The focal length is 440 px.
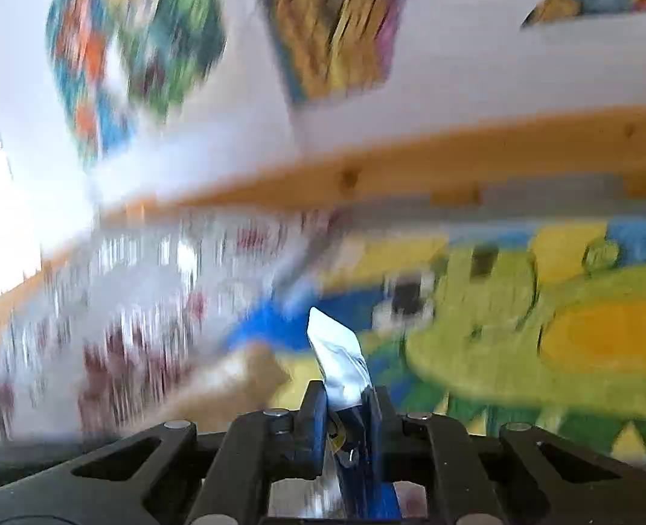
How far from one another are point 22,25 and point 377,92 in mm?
921

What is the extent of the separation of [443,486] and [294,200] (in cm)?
47.6

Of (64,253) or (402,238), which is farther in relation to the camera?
(64,253)

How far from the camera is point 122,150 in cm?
76.1

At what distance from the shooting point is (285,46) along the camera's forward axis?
0.515 metres

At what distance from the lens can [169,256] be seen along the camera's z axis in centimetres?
46.0

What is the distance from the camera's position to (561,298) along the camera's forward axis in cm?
31.1

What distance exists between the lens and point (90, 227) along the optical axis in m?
0.942

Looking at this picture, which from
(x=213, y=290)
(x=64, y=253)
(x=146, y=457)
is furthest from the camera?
(x=64, y=253)

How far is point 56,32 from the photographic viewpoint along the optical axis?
72.9 centimetres

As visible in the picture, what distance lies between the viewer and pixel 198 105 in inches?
24.59

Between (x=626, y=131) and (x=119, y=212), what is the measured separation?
2.302ft

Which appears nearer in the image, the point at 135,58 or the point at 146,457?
the point at 146,457

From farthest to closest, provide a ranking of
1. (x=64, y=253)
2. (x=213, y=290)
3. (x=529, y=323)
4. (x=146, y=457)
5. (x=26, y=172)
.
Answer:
(x=26, y=172), (x=64, y=253), (x=213, y=290), (x=529, y=323), (x=146, y=457)

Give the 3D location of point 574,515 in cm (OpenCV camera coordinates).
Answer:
(3.5, 3.5, 4.9)

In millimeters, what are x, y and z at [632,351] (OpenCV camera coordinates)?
(201, 56, 240)

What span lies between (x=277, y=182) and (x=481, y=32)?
28.7cm

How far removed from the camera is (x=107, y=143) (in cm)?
77.8

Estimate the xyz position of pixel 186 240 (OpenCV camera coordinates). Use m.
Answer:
(-0.147, -0.024, 0.469)

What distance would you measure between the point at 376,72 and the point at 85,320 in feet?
1.374

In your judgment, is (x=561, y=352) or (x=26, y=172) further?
(x=26, y=172)

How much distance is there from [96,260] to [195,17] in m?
0.362

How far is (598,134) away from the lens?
1.075 feet
